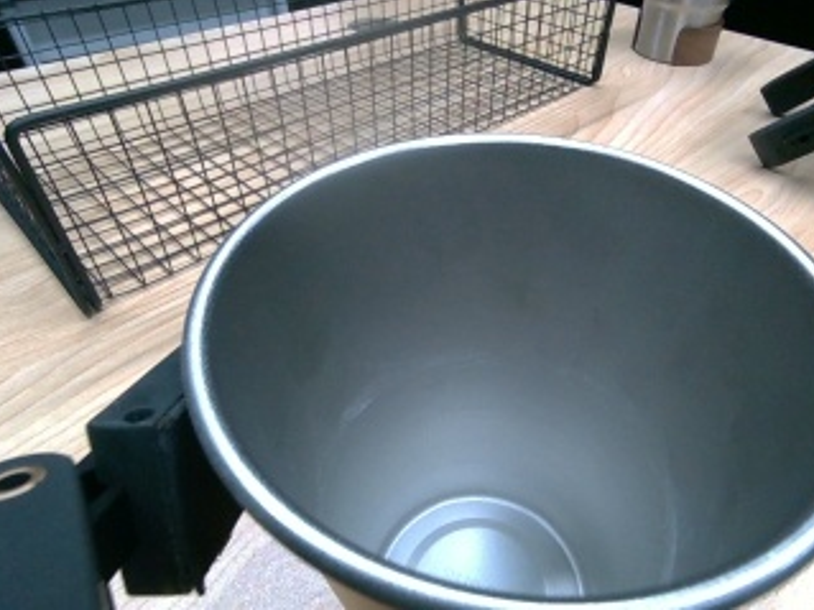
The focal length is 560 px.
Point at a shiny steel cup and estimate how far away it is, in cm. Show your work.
Pixel: (680, 29)
Endpoints: (636, 31), (720, 31)
Apparent size = 720 - 636 = 84 px
True size ~ 6.6 cm
Distance from the camera = focal length * true size / apparent size = 560 * 6.6 / 84 = 44.0 cm
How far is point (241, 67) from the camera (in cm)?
21.6
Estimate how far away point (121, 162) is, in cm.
31.6
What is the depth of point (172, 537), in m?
0.07
